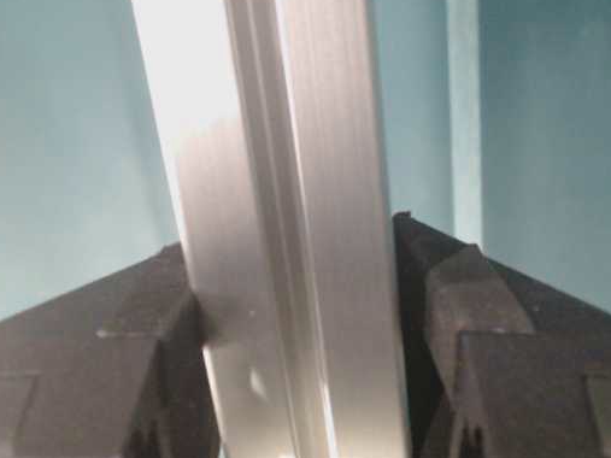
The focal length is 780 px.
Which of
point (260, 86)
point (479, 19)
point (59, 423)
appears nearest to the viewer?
point (59, 423)

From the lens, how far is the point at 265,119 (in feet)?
0.348

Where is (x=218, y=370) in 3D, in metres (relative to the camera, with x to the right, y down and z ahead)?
(-0.013, 0.021, 0.118)

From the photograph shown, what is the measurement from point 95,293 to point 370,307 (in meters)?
0.038

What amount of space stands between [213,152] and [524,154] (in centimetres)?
25.3

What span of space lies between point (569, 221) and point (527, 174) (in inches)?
1.14

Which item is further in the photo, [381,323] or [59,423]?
[381,323]

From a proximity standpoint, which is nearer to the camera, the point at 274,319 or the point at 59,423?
the point at 59,423

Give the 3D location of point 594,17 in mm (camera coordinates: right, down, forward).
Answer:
(113, -82, 307)

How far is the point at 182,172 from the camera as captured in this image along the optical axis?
0.108 meters

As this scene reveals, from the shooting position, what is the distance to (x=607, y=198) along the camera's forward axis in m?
0.337

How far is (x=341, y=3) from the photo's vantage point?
99 mm

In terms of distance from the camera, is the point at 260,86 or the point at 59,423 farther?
the point at 260,86

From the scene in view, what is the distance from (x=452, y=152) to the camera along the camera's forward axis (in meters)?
0.340

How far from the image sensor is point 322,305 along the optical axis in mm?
114

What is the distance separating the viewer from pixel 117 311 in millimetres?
100

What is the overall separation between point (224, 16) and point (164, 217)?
28.5cm

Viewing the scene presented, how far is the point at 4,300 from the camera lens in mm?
416

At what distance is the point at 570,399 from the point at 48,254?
35.7 cm

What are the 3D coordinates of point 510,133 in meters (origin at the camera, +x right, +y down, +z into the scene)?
(0.086, -0.040, 0.332)

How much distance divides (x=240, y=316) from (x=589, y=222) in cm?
26.5

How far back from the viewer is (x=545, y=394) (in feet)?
0.260

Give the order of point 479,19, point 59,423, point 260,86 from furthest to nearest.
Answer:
point 479,19 → point 260,86 → point 59,423
